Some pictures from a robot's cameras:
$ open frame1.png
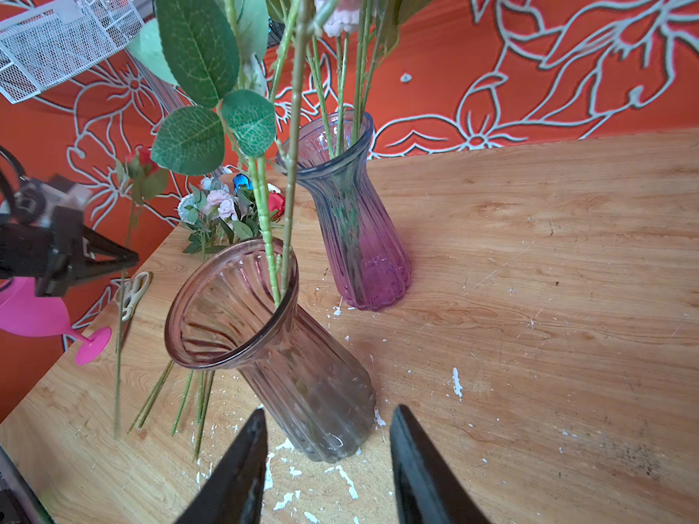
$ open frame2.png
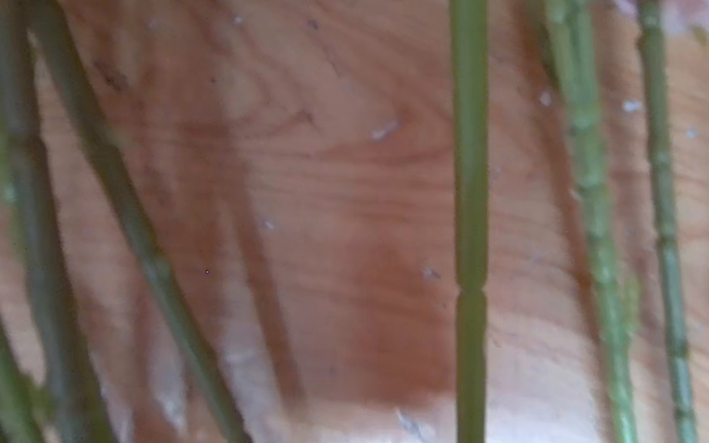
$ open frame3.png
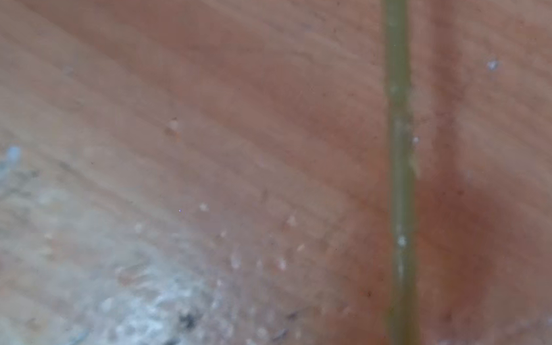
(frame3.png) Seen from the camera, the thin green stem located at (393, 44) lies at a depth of 94 millimeters.
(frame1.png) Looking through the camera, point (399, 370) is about 350 millimeters away.
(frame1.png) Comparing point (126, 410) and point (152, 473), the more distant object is point (126, 410).
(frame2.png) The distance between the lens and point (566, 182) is 102 millimeters.
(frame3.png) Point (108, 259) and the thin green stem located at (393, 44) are 76 millimeters apart.
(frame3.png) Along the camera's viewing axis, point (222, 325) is 106 millimeters out.
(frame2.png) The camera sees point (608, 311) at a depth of 105 millimeters.
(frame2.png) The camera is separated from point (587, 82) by 94 millimeters.
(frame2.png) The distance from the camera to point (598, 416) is 110 millimeters.
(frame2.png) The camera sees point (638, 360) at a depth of 107 millimeters.
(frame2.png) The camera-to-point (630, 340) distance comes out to 107 millimeters.
